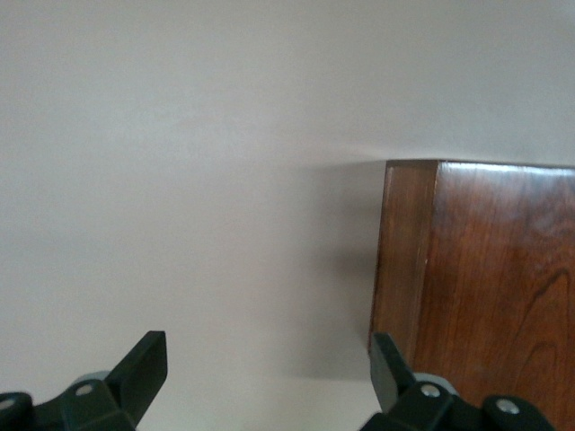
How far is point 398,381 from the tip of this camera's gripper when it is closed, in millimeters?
69

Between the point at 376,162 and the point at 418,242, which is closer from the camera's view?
the point at 418,242

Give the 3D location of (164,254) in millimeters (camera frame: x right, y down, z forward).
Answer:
(-223, 63, 618)

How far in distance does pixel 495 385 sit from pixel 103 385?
1.502ft

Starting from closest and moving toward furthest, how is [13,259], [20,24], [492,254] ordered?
1. [492,254]
2. [20,24]
3. [13,259]

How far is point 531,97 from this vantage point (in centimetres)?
57.0

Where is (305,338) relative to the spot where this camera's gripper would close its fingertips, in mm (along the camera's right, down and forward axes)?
(39, 158, 476)

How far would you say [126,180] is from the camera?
1.963 feet

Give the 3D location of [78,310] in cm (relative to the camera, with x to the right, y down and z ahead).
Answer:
(-38.9, 16.7, 63.5)

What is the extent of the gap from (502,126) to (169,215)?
58.7 cm

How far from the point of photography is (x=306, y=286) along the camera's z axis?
0.625m

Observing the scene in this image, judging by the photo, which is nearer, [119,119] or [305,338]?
[119,119]

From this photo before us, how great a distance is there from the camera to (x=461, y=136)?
1.906ft

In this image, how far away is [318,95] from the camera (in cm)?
57.4

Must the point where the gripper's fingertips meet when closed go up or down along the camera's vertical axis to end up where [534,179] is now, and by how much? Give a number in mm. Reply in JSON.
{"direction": "up", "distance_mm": 107}

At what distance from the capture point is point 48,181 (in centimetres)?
59.9

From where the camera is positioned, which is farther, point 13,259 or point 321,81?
point 13,259

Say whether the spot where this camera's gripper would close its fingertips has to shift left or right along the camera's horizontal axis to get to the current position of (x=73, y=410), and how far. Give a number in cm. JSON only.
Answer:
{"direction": "left", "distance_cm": 5.1}

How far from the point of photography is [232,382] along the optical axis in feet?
2.149

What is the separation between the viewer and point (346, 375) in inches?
25.63

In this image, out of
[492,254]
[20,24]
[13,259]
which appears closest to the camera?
[492,254]

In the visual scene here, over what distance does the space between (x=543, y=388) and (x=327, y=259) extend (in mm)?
339

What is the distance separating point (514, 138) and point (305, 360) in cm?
53.4

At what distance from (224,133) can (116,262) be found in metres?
0.301

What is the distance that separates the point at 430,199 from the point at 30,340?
2.412ft

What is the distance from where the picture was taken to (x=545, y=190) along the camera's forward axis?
381 mm

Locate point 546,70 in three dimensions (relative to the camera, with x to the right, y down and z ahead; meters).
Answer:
(0.418, -0.243, 0.564)
